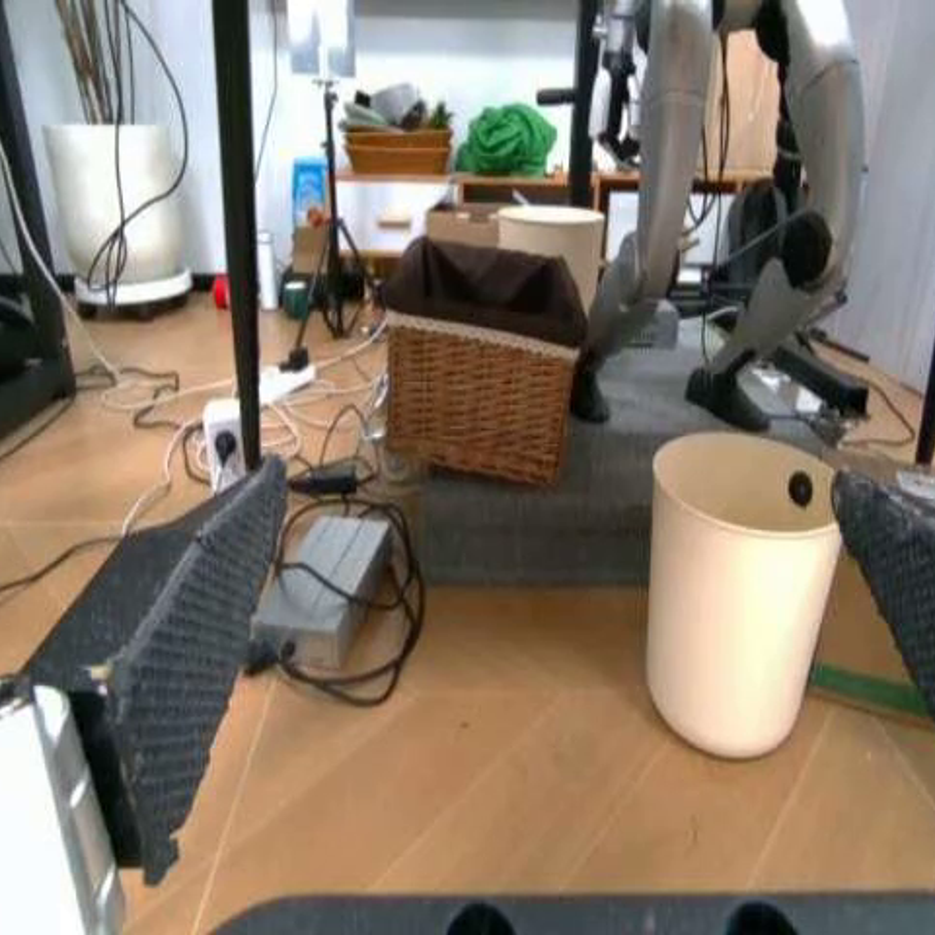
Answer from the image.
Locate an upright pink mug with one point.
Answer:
not found
Is there a wicker basket in view? Yes or no?
Answer:
yes
